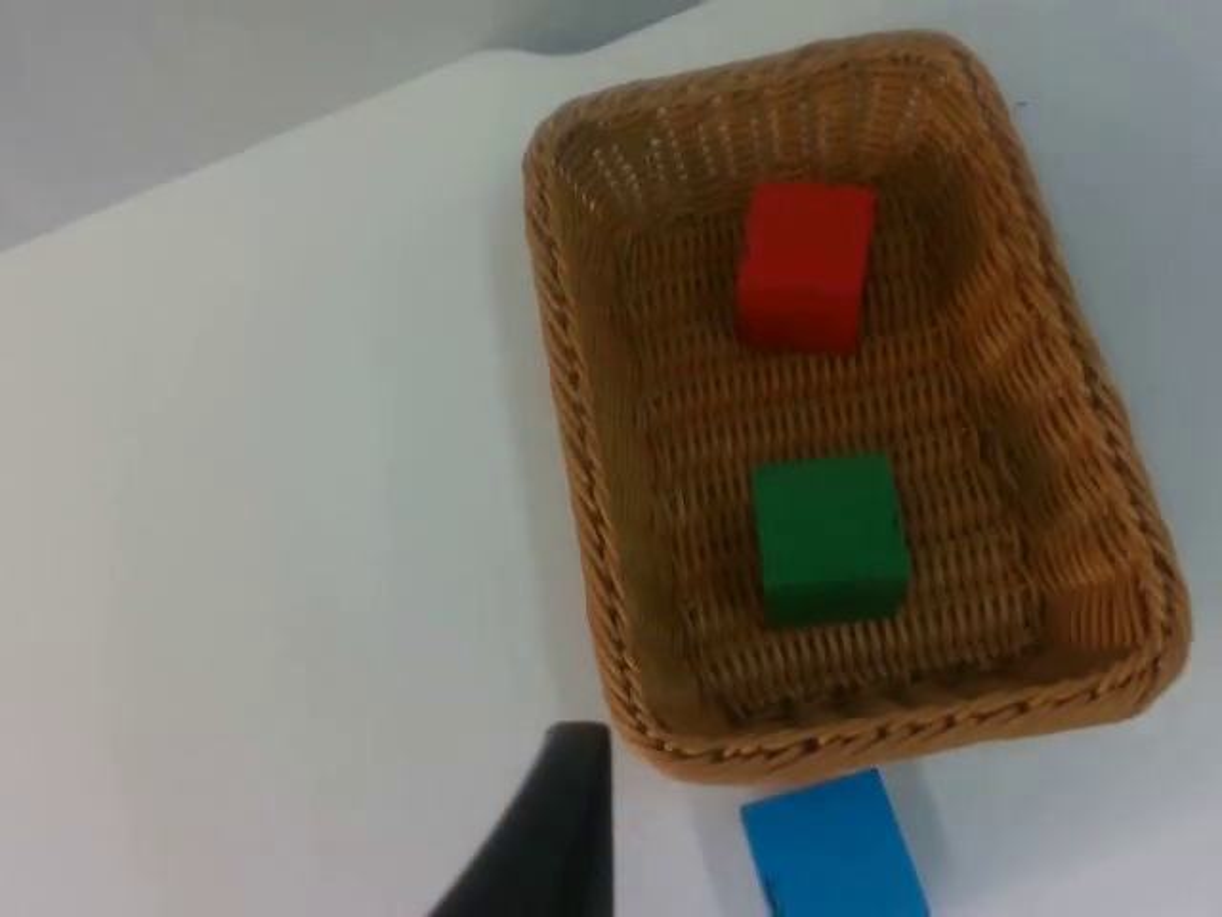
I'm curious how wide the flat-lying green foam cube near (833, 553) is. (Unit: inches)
1.9in
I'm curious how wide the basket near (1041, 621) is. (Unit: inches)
7.7in
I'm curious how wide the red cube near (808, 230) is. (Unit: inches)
1.9in
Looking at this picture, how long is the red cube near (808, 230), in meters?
0.067m
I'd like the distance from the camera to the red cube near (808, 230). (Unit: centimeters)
46.4cm
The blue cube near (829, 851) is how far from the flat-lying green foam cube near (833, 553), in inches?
12.9in
